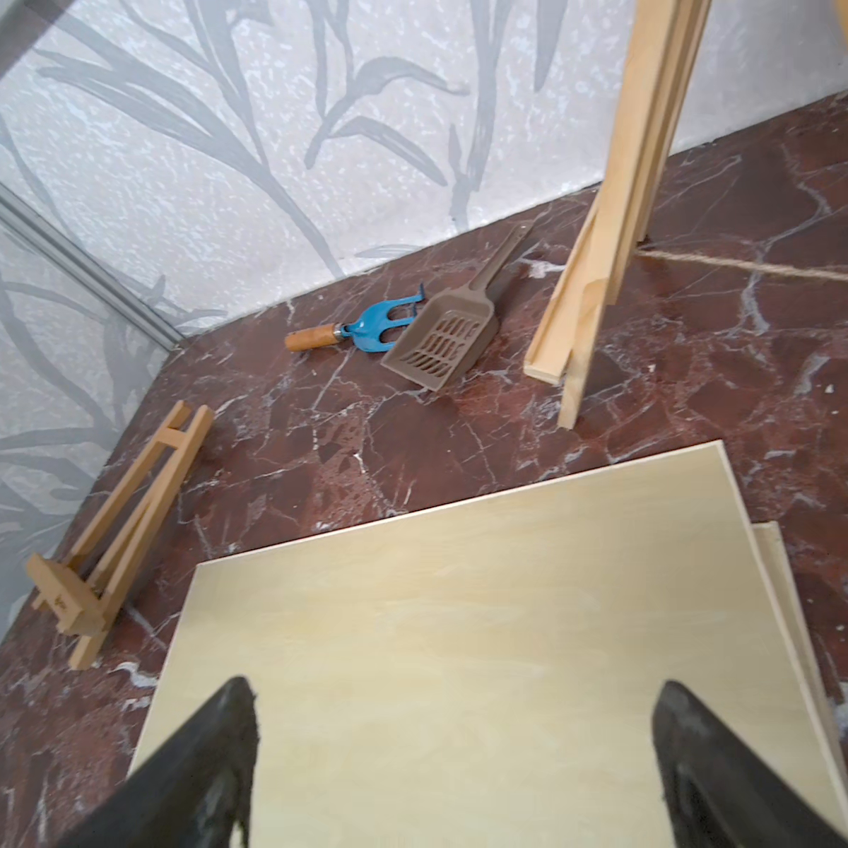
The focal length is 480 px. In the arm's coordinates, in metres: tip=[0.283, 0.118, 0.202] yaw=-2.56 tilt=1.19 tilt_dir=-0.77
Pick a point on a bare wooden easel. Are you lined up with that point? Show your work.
Bare wooden easel: pixel (656, 37)
Going straight down, the gripper lands at: (640, 779)
Gap right in the image ≈ 0.091 m
Gap up in the image ≈ 0.206 m
Image right, in the arm's axes = (cos(yaw), sin(yaw)) = (cos(-2.56), sin(-2.56)) = (-0.836, -0.549)
Image up, in the arm's axes = (-sin(yaw), cos(yaw)) = (0.549, -0.836)
Move = gap right · image right + gap up · image up = 0.091 · (-0.836, -0.549) + 0.206 · (0.549, -0.836) = (0.037, -0.222) m
New position = tip + move = (0.283, 0.118) + (0.037, -0.222) = (0.320, -0.104) m
Length of the move = √(0.037² + (-0.222)²) = 0.225 m
Lined up (within 0.02 m)? 0.225 ≥ 0.02, so no
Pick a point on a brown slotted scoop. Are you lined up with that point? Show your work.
Brown slotted scoop: pixel (453, 328)
Going straight down, the gripper lands at: (640, 779)
Gap right in the image ≈ -0.101 m
Gap up in the image ≈ 0.347 m
Image right, in the arm's axes = (cos(yaw), sin(yaw)) = (cos(-2.56), sin(-2.56)) = (-0.836, -0.549)
Image up, in the arm's axes = (-sin(yaw), cos(yaw)) = (0.549, -0.836)
Move = gap right · image right + gap up · image up = -0.101 · (-0.836, -0.549) + 0.347 · (0.549, -0.836) = (0.275, -0.235) m
New position = tip + move = (0.283, 0.118) + (0.275, -0.235) = (0.558, -0.117) m
Length of the move = √(0.275² + (-0.235)²) = 0.362 m
Lined up (within 0.02 m)? 0.362 ≥ 0.02, so no
